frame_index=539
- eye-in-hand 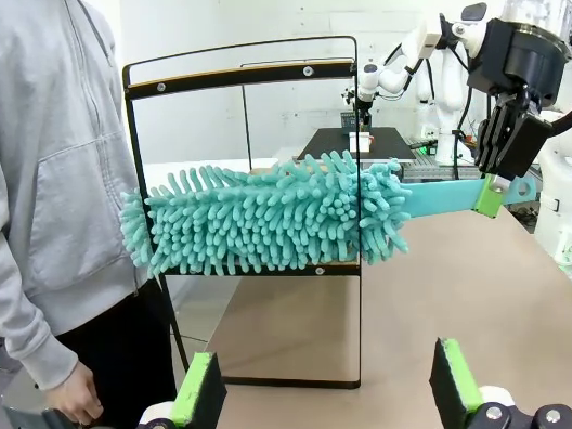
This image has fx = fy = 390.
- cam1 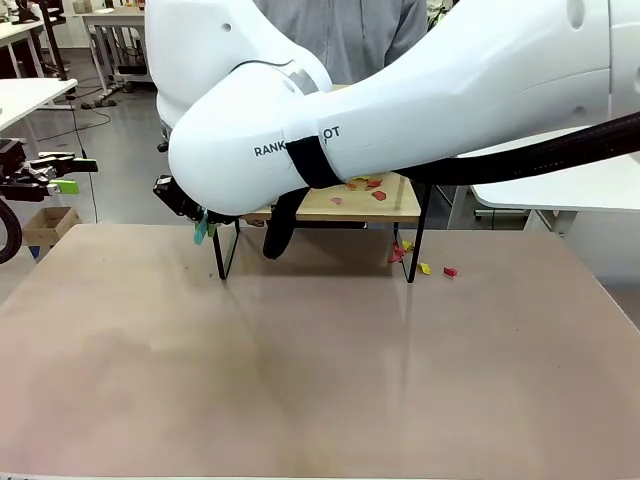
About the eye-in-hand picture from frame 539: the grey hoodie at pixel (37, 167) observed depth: 47.4cm
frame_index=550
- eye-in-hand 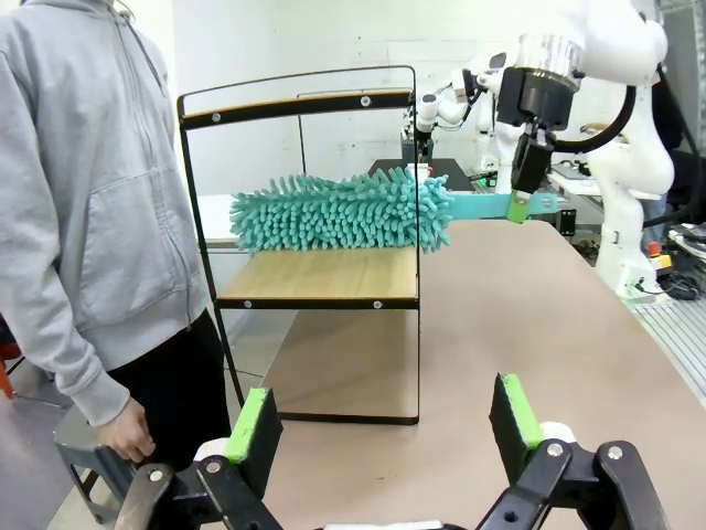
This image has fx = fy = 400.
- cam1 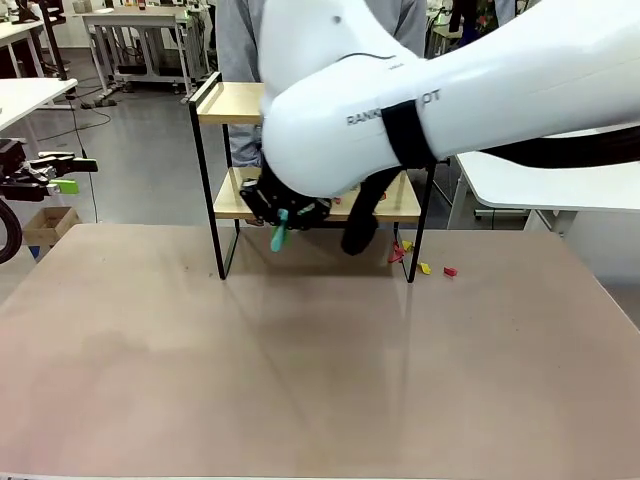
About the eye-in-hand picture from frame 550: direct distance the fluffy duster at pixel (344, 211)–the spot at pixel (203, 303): 39.8cm
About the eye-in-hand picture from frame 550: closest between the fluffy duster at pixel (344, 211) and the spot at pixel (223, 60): the fluffy duster at pixel (344, 211)
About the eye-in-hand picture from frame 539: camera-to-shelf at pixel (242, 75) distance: 31.1cm
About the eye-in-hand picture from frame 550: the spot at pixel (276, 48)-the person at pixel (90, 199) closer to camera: the person at pixel (90, 199)
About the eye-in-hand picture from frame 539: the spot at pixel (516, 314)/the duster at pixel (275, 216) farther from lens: the spot at pixel (516, 314)
